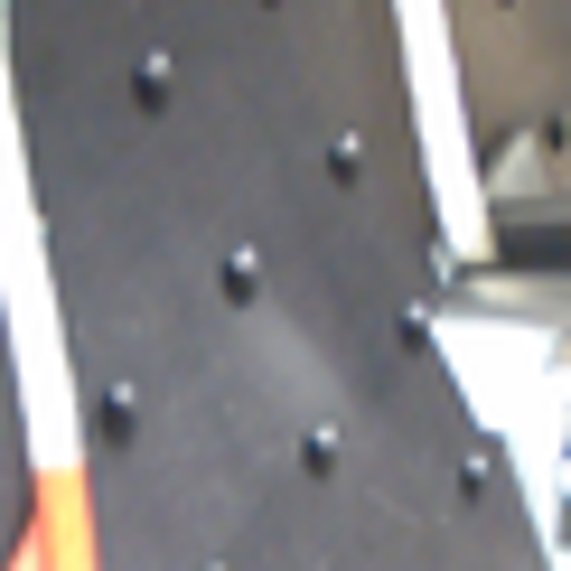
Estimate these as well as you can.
distance the spot at pixel x=276, y=556 and the spot at pixel x=238, y=556
Answer in centimeters. Answer in JSON.
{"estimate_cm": 0.7}
Report the depth value at the spot at pixel x=538, y=88. Answer in centimeters. Answer in JSON.
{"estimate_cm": 18.5}
How far into the scene is the spot at pixel x=463, y=500, counting from the camera (centimeters)? Answer in JSON.
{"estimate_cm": 16.9}
